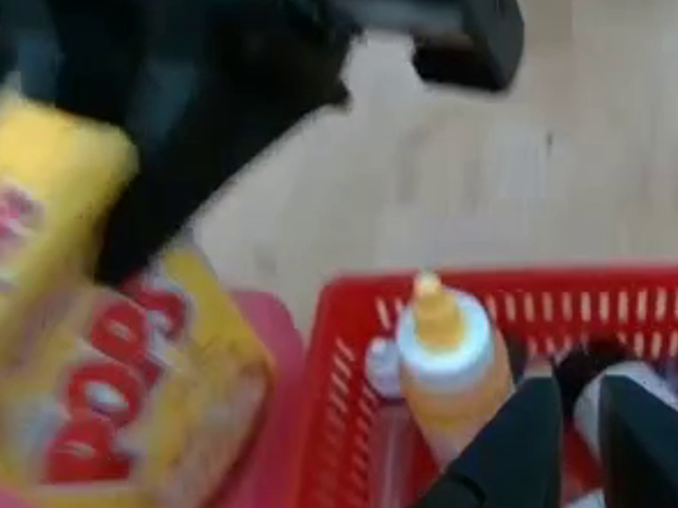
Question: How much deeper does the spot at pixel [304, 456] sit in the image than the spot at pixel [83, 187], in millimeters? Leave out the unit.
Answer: 58

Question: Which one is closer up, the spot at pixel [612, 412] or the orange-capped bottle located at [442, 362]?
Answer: spot at pixel [612, 412]

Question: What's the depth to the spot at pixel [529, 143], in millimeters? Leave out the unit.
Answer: 367

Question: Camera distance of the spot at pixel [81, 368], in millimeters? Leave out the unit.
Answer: 196

